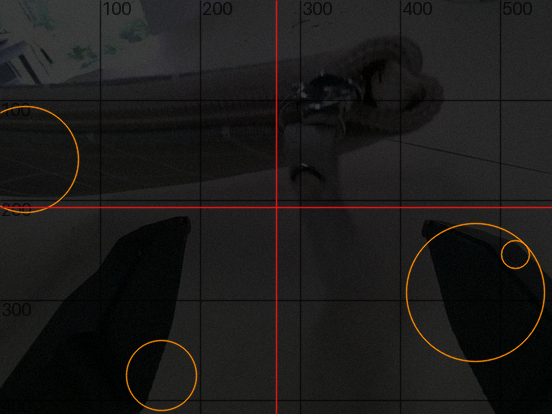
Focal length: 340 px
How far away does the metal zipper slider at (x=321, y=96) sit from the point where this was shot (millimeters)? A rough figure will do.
Approximately 83mm.
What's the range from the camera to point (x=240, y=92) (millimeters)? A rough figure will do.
Estimated at 91mm.
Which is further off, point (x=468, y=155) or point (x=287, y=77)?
Point (x=468, y=155) is further away.
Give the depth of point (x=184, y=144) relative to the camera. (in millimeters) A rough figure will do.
Close to 104mm.
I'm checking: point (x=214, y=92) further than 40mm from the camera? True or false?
True.
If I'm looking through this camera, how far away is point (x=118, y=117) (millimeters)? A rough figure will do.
Point (x=118, y=117) sits about 104mm away.
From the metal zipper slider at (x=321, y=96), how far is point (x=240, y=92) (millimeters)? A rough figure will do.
It comes to 23mm.
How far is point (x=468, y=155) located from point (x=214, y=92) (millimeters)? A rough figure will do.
Close to 169mm.
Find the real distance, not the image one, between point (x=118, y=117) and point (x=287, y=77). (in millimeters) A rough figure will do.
I'd say 54mm.
